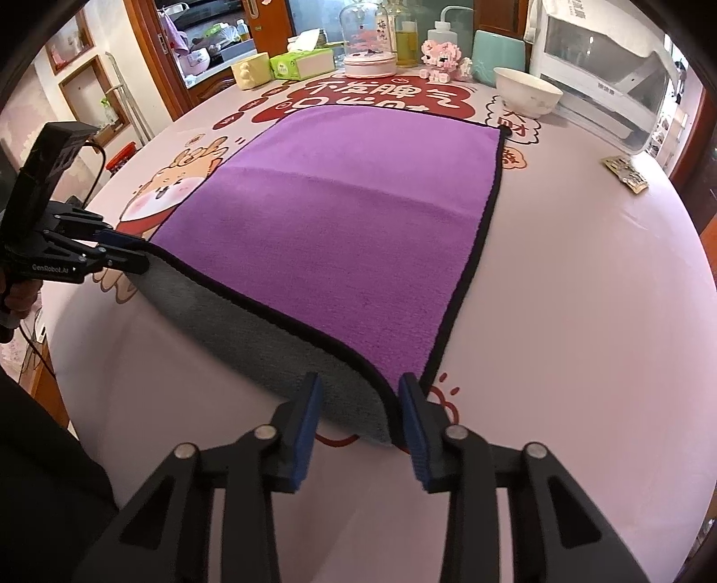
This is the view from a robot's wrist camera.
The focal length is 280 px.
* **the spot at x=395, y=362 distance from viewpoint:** 14.3 centimetres
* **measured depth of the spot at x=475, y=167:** 21.4 centimetres
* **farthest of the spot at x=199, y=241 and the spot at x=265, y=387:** the spot at x=199, y=241
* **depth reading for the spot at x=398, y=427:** 11.2 centimetres
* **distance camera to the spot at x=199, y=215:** 22.4 centimetres
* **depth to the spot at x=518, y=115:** 28.6 centimetres
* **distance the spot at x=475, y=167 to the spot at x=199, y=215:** 26.8 centimetres
